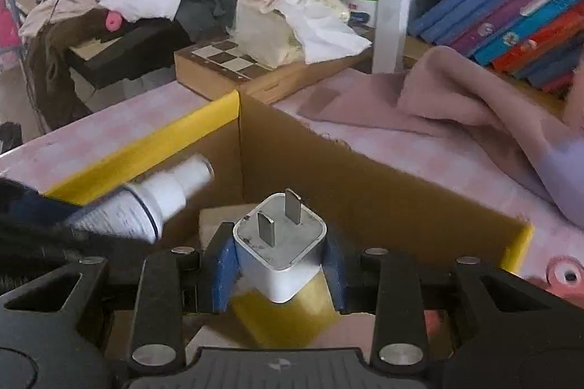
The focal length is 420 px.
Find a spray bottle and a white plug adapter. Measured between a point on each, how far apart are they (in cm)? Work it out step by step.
Spray bottle: pixel (150, 200), depth ≈ 19.1 cm
White plug adapter: pixel (281, 244), depth ≈ 12.1 cm
Gap across the image ≈ 6.1 cm
Depth gap = 19.1 - 12.1 = 7.0 cm
Total distance = sqrt(gap across the image^2 + depth gap^2) = sqrt(6.1^2 + 7.0^2) = 9.3 cm
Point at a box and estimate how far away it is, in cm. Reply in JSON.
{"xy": [157, 146], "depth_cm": 27.6}
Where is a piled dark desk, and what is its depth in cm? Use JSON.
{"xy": [122, 28], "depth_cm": 70.4}
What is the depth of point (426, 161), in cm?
43.4
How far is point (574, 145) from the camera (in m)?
0.34
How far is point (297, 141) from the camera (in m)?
0.30
